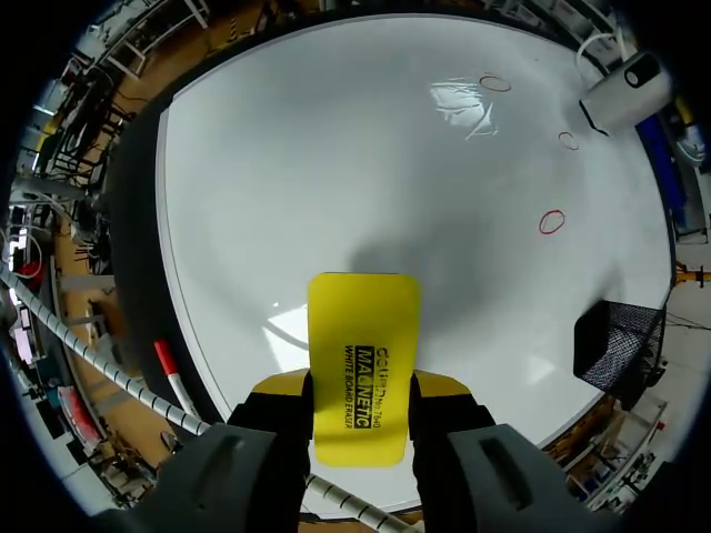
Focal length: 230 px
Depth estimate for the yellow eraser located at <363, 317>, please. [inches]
3.6 in
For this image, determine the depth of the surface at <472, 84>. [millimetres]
158 mm
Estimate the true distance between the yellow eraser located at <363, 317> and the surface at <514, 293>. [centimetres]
14.4 cm
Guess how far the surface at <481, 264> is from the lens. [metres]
0.162 m
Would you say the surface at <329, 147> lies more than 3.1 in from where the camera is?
Yes
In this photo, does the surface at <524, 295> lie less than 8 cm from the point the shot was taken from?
No
